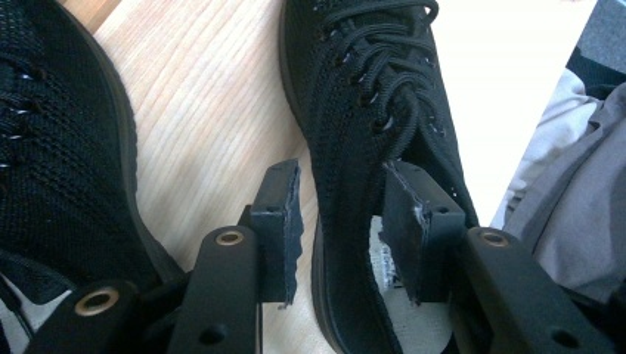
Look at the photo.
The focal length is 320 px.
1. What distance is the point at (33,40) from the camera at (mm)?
157 millimetres
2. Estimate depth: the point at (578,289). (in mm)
249 millimetres
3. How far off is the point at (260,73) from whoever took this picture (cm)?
22.7 centimetres
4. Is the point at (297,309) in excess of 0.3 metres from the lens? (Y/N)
N
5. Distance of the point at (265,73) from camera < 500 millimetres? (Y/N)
Y
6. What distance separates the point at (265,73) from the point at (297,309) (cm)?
16.2 centimetres
